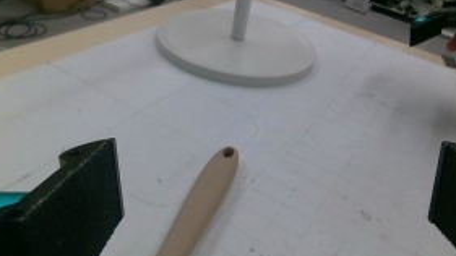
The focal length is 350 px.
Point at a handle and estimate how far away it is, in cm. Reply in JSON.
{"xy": [192, 217], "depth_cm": 22.0}
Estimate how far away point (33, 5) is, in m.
1.992
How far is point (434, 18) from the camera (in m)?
0.375
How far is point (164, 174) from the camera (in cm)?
26.1
